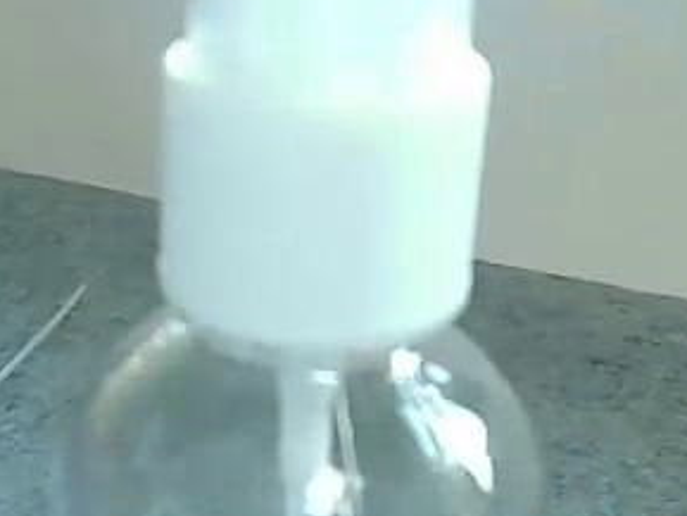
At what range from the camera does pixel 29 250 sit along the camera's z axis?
515 mm

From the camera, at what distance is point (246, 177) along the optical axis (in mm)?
102

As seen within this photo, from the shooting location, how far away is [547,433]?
1.251ft

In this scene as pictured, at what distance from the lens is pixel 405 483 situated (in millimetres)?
115

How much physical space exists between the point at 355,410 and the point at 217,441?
0.01 metres

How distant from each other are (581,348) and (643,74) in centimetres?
11.3

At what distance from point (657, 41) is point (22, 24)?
329 millimetres

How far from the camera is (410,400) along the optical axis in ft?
0.38

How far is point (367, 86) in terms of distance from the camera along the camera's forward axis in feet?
0.32

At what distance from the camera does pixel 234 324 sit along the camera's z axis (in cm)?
11.0

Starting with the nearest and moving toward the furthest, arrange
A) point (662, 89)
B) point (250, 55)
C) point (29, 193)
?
point (250, 55) < point (662, 89) < point (29, 193)

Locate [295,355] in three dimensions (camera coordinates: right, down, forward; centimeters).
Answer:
(-0.5, 1.0, 11.0)

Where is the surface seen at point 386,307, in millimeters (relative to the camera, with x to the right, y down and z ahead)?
(4, 5, 108)

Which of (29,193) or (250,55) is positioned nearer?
(250,55)

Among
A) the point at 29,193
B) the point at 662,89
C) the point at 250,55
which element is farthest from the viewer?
the point at 29,193

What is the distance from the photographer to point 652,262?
478mm

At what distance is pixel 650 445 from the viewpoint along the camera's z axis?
376 millimetres

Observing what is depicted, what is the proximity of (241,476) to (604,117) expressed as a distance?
0.38m

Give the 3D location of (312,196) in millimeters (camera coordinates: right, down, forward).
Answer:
(-3, -6, 102)

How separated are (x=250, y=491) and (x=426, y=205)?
0.119ft

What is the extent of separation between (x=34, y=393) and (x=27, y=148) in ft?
0.82

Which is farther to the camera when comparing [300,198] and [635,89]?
[635,89]
